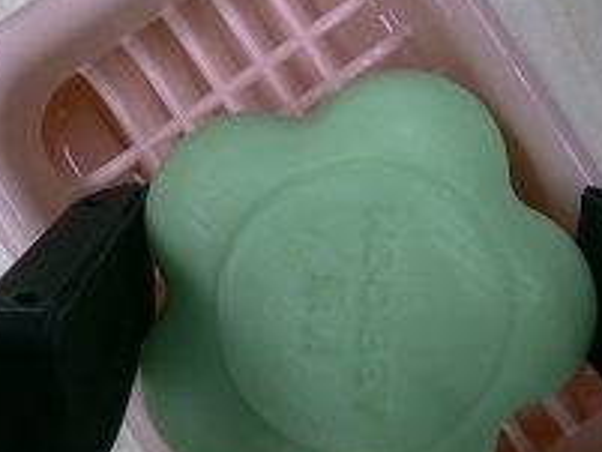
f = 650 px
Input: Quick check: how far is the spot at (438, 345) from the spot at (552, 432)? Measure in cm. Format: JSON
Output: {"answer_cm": 5.0}
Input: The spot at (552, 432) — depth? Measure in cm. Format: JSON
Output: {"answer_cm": 12.1}
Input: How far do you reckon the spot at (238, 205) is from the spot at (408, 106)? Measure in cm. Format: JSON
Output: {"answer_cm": 2.2}
